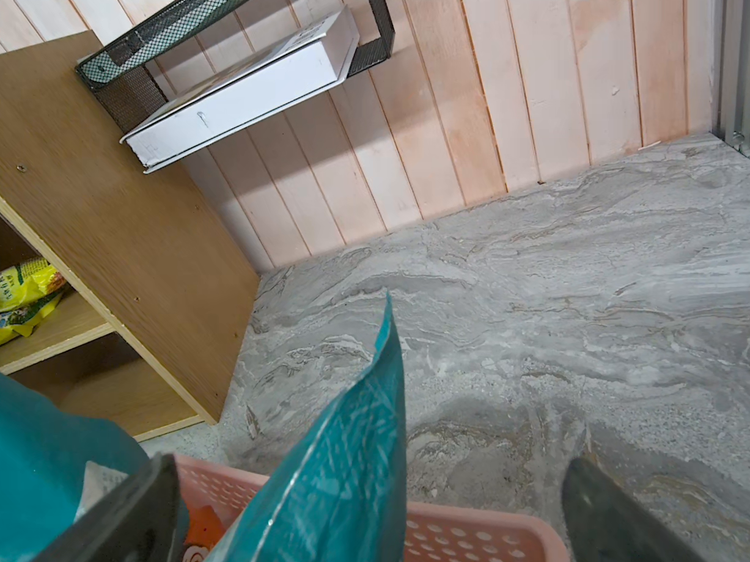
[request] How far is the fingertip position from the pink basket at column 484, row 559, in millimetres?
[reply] 217
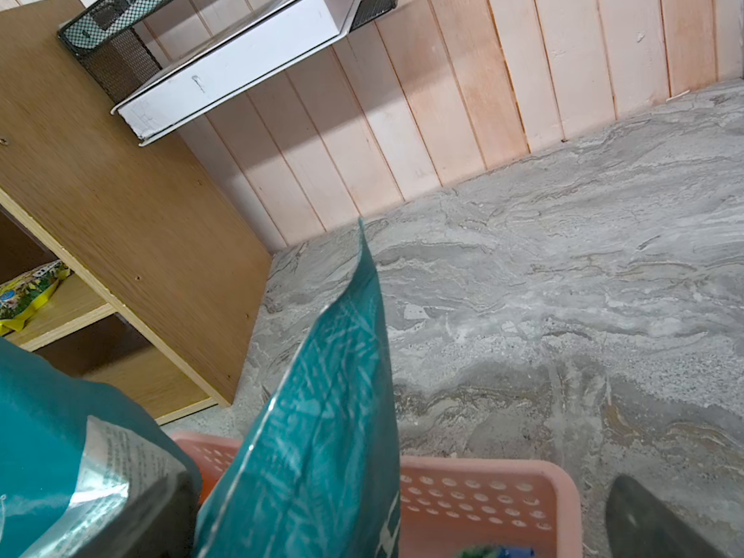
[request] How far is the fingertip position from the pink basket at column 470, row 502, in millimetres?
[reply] 209
